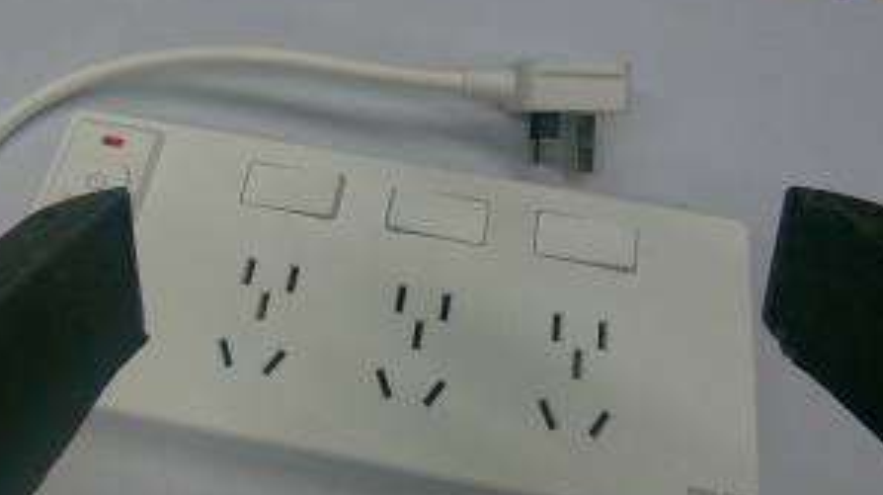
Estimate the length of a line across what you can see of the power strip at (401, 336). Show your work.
Physical span ~ 8.3 cm
Endpoints: (381, 462), (430, 170)
Span in pixels = sqrt((430 - 381)**2 + (462 - 170)**2) = 296 px
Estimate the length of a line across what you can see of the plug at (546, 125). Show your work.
Physical span ~ 3.4 cm
Endpoints: (546, 60), (546, 164)
Span in pixels = 164 - 60 = 104 px
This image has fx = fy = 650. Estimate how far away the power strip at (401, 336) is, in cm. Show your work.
Depth = focal length * physical span / span in pixels = 650 * 8.3 / 296 = 18.2 cm
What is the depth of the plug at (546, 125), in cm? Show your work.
Depth = focal length * physical span / span in pixels = 650 * 3.4 / 104 = 21.2 cm
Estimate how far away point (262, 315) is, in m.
0.180
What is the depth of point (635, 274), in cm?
18.4
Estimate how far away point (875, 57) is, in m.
0.240
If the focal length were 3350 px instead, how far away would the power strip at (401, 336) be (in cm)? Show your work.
Depth = focal length * physical span / span in pixels = 3350 * 8.3 / 296 = 93.9 cm
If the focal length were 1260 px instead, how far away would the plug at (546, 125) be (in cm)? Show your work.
Depth = focal length * physical span / span in pixels = 1260 * 3.4 / 104 = 41.2 cm
